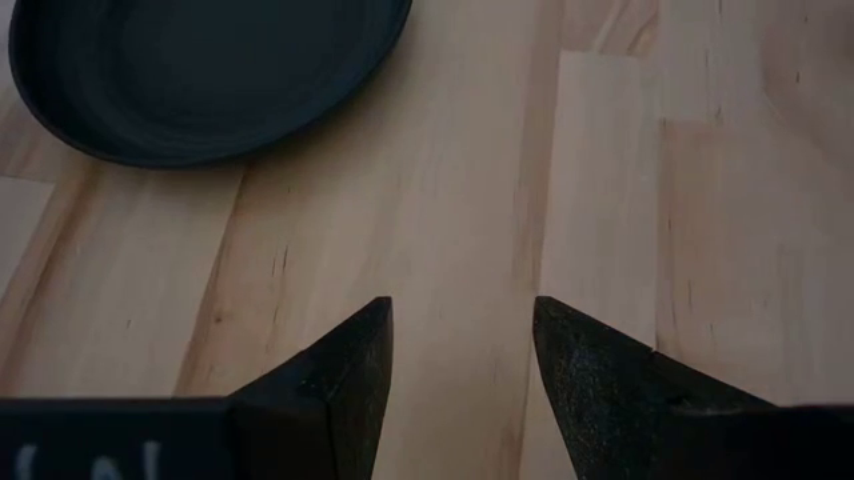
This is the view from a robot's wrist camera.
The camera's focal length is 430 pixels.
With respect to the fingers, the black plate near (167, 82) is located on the left.
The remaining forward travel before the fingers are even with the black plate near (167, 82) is 130 mm.
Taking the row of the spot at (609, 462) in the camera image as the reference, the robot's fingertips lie above it.
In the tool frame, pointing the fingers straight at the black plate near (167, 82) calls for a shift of 140 mm to the left and 59 mm up.
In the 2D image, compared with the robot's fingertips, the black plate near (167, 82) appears higher.
